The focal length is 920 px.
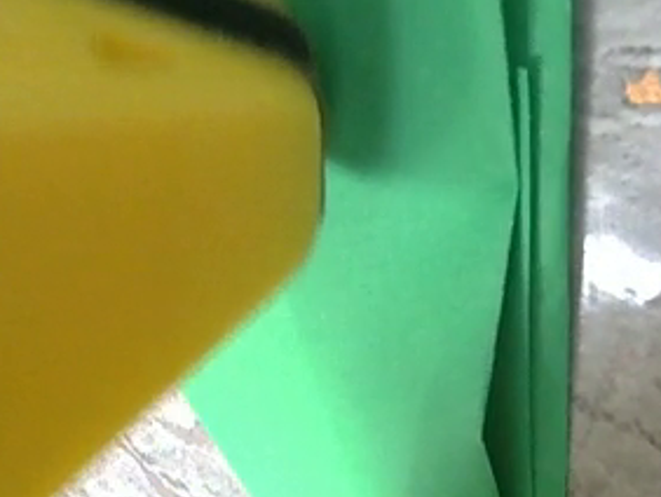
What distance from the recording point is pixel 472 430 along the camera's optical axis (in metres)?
0.078

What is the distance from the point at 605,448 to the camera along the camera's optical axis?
0.233 ft

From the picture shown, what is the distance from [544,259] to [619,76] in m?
0.015

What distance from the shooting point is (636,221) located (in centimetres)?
6.3

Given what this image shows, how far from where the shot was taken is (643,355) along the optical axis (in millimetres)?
66

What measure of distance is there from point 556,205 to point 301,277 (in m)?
0.028

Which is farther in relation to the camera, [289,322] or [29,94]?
[289,322]

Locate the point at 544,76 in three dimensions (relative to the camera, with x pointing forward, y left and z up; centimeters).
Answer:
(6.4, -1.5, 1.2)

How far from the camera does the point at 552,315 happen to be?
0.229 feet

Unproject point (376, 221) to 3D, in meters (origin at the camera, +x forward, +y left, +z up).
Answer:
(0.077, -0.004, 0.002)

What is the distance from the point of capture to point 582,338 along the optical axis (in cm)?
6.9

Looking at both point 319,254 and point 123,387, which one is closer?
point 123,387

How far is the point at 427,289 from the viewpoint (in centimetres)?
7.6

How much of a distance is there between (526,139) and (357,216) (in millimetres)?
18

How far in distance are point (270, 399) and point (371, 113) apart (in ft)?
0.122

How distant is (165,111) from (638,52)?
3.1 cm

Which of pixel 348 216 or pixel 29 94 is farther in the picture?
pixel 348 216

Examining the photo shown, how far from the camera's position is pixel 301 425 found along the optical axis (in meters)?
0.095

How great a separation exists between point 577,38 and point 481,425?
3.4cm

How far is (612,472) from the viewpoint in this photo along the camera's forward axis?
7.1 cm

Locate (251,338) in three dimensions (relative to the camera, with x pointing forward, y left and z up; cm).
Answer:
(9.6, 0.8, -0.9)
